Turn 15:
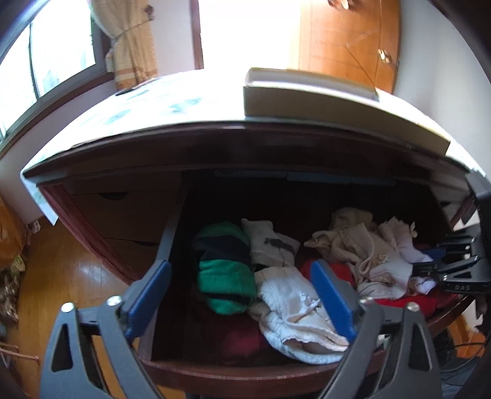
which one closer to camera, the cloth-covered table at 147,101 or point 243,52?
cloth-covered table at 147,101
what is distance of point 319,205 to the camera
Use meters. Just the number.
0.286
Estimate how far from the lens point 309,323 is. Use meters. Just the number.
0.119
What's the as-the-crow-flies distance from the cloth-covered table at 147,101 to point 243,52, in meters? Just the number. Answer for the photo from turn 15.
1.097
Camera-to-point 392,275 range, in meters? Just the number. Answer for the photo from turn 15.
0.143
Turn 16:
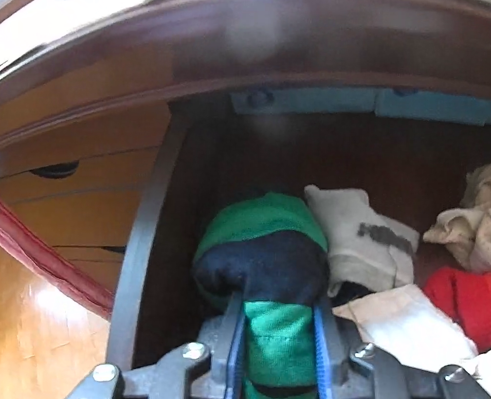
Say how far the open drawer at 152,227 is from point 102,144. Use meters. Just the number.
0.130
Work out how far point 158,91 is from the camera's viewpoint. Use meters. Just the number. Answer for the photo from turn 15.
0.301
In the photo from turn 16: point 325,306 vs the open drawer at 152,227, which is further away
open drawer at 152,227
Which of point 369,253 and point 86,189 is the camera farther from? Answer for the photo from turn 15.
point 86,189
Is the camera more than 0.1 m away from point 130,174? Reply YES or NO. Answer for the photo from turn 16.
YES
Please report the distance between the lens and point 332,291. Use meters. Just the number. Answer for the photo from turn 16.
0.138
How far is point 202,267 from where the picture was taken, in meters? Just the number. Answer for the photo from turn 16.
0.118
